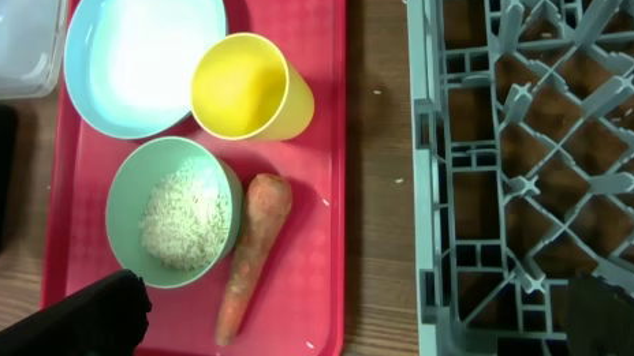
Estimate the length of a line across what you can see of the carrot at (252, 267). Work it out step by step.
Physical size ≈ 12.8 cm
Edges: (239, 326), (273, 176)
Size in pixels = sqrt((273 - 239)^2 + (326 - 176)^2) = 154 px
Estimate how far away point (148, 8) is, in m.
0.440
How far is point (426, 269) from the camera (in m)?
0.241
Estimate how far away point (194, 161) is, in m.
0.382
